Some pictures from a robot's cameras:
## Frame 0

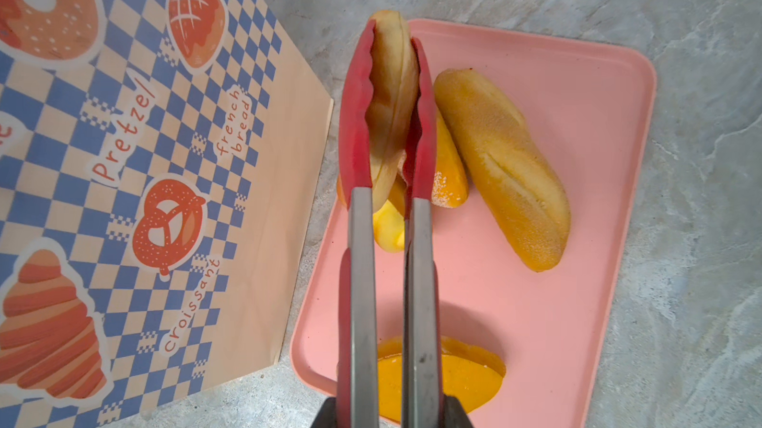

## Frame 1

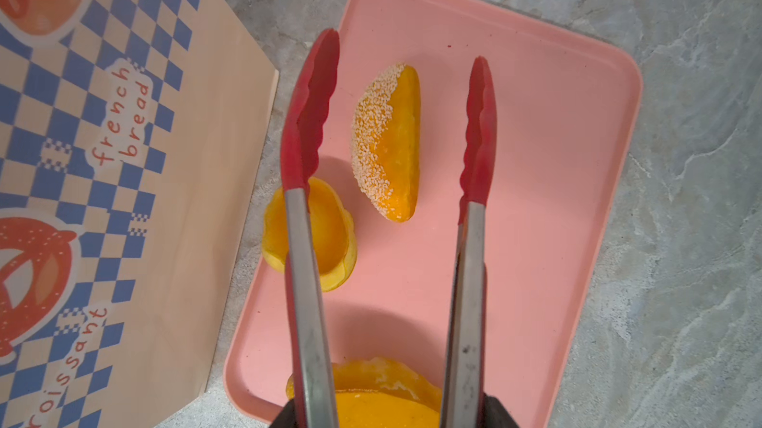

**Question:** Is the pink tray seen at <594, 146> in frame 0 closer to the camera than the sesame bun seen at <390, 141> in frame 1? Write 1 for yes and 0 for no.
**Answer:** 0

